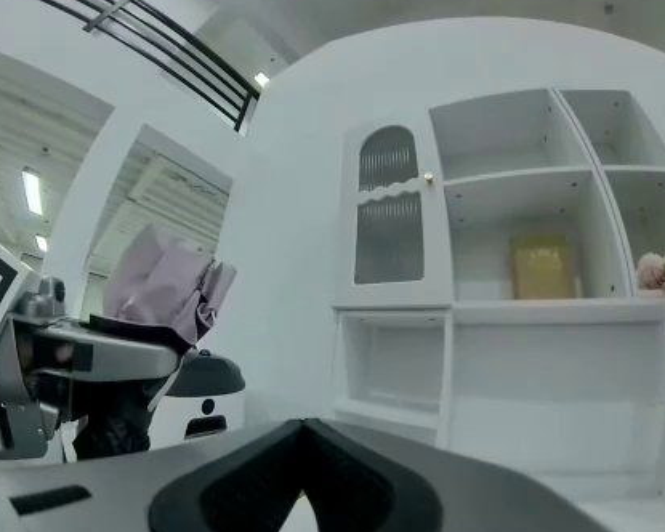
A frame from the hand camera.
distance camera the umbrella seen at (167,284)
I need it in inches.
about 6.8 inches
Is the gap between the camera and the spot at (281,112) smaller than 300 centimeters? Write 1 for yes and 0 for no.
1
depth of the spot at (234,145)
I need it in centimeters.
about 180.7 centimeters
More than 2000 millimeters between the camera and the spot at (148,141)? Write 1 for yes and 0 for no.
0
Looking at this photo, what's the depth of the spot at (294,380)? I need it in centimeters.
about 87.9 centimeters
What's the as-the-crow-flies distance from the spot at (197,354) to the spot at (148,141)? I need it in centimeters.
about 151.7 centimeters
